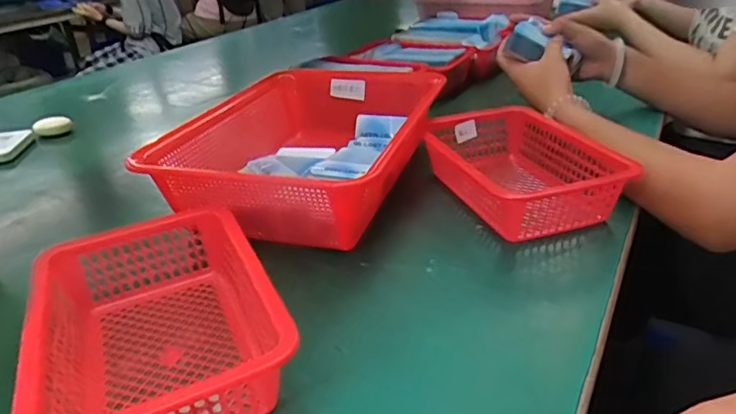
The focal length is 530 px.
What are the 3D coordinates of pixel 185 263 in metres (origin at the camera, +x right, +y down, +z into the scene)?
(-0.166, 0.051, 0.484)

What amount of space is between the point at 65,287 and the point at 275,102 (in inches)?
17.35

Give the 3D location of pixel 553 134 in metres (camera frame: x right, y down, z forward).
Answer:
(0.216, -0.085, 0.619)

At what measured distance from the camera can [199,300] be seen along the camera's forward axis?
1.512 ft

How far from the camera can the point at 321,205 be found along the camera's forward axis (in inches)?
18.35

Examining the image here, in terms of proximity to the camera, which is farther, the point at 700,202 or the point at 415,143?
the point at 415,143

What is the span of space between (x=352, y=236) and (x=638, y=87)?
1.930 feet

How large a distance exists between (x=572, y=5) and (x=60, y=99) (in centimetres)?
106.7

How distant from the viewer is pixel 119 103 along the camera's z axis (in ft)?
3.573

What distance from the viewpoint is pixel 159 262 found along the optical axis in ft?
1.555

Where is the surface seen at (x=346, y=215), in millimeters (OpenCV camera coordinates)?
(-19, 7, 475)

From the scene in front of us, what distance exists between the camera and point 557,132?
0.616 m

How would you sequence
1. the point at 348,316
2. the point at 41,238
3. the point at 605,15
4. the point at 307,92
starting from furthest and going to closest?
1. the point at 605,15
2. the point at 307,92
3. the point at 41,238
4. the point at 348,316

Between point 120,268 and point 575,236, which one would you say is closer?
point 120,268

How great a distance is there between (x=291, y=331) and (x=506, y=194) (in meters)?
0.238

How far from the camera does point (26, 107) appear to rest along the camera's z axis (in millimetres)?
1016

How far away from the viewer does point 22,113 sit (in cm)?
100.1

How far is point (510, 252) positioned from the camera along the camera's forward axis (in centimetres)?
50.1

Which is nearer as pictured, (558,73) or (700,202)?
(700,202)

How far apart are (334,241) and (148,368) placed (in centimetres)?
19.1

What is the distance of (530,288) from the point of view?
17.93 inches

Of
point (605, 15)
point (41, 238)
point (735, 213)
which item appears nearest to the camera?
point (735, 213)

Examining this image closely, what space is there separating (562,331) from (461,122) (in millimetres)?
331
